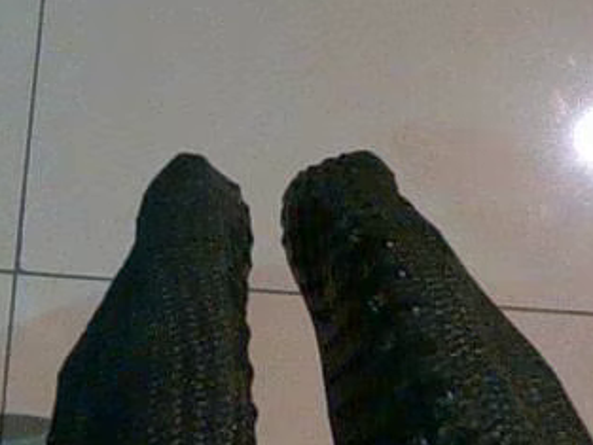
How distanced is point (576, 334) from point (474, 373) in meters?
0.63

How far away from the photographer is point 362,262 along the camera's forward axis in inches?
3.05

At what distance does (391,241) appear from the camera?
3.06 inches

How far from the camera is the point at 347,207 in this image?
0.08 metres

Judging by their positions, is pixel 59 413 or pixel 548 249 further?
pixel 548 249

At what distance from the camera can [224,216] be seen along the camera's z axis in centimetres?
8.2

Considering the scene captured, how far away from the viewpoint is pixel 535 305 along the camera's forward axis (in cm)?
65.0

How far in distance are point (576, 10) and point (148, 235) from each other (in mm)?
659

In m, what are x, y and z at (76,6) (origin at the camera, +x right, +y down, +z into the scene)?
(-0.183, -0.179, 0.599)

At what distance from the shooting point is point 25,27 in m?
0.59

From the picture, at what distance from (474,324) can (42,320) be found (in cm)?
56.7

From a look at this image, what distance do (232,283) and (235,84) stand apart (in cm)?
55.4

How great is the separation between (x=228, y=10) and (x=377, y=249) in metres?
0.57

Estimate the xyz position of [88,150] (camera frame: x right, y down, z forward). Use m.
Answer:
(-0.170, -0.058, 0.600)

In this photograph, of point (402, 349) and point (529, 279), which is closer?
point (402, 349)

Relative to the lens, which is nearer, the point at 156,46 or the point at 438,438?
the point at 438,438

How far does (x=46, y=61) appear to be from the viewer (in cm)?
59.7

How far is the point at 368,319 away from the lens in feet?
0.24

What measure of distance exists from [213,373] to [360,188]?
3.3cm

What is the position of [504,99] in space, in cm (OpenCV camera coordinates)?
(17.3, -10.4, 64.8)

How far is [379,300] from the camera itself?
0.239ft
